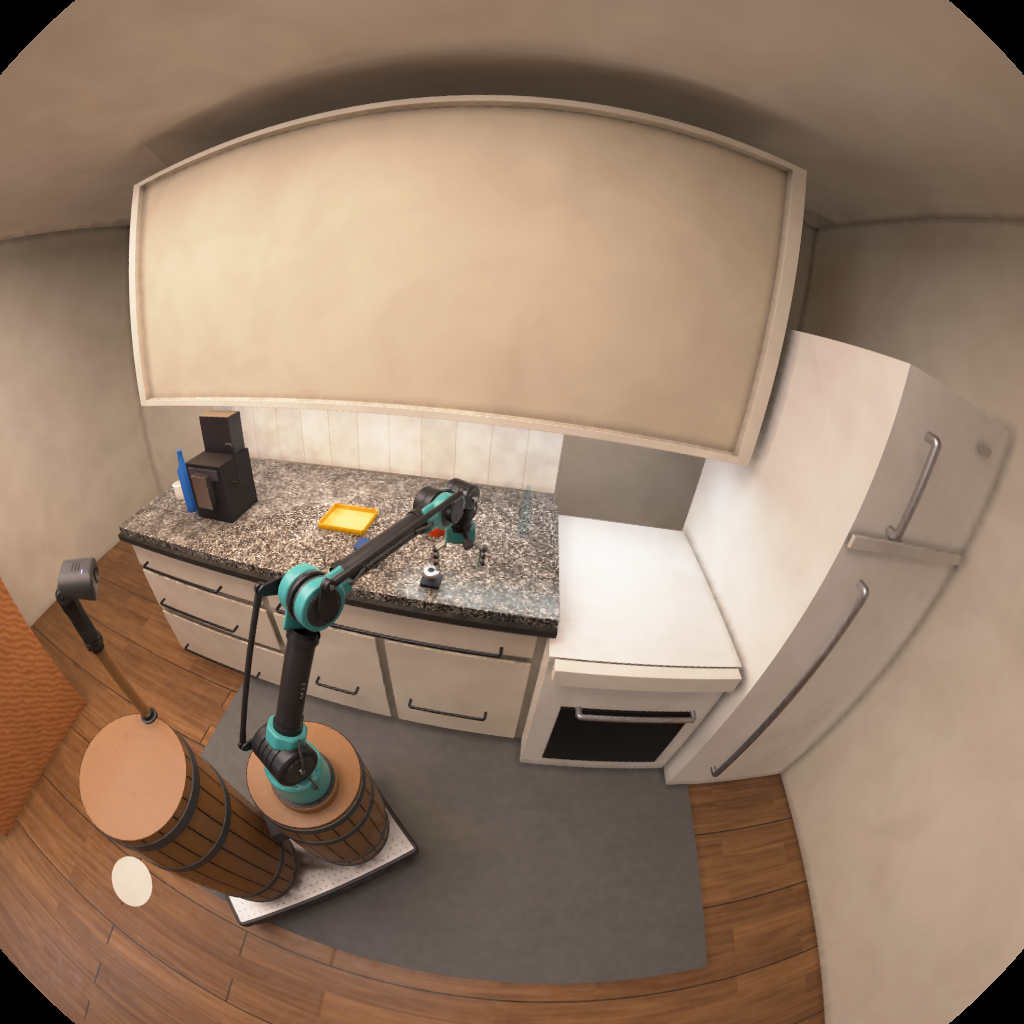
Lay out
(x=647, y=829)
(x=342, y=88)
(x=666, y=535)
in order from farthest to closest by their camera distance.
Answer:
(x=666, y=535) → (x=647, y=829) → (x=342, y=88)

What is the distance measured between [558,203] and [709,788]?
2.592 meters

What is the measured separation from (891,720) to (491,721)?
1811 mm

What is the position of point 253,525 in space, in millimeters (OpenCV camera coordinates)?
(-1159, 61, 1566)

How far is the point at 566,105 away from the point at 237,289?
1.380 meters

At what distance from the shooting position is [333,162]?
952 millimetres

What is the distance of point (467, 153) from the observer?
3.097ft

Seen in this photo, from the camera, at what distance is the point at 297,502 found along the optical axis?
1774 mm

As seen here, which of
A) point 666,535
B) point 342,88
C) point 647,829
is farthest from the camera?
point 666,535

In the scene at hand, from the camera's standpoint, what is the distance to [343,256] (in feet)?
3.738

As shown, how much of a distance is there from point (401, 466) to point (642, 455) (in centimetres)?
150.7

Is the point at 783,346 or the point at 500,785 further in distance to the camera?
the point at 500,785

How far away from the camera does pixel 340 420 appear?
199.4 centimetres

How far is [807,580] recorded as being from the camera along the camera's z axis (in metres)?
0.995

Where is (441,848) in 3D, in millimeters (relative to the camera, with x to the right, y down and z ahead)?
(-295, 1409, 1272)

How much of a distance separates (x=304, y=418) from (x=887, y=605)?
109.85 inches

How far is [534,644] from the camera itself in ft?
4.627

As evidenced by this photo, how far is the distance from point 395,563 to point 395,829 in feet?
3.561

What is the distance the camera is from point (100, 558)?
2.294m

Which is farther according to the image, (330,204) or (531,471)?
(531,471)

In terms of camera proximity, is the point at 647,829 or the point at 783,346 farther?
the point at 647,829

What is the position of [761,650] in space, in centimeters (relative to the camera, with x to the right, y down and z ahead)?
(86.6, 48.1, 116.9)

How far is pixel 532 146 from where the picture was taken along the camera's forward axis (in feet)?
3.018
